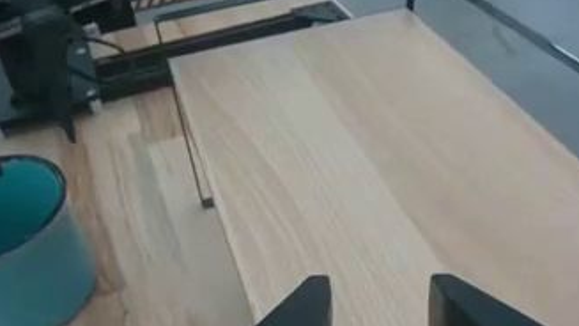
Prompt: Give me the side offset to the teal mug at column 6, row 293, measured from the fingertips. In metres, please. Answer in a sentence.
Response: Seen from the wrist camera, the teal mug is offset from the fingertips by 0.222 metres to the left.

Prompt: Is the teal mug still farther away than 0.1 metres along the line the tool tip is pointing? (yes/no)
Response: yes

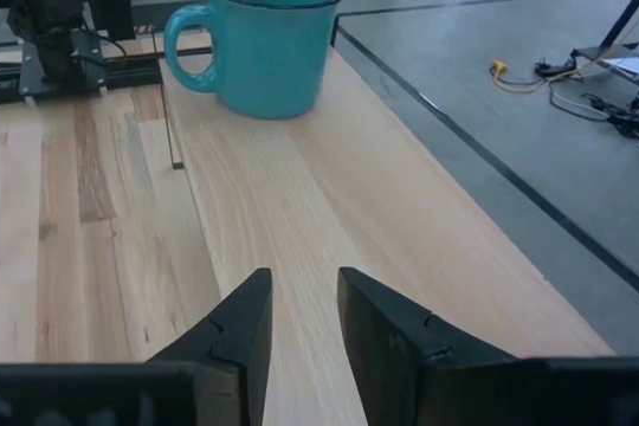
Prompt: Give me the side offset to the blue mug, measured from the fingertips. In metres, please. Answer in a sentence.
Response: Seen from the wrist camera, the blue mug is offset from the fingertips by 0.009 metres to the left.

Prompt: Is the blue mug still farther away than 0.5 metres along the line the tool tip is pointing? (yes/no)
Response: no

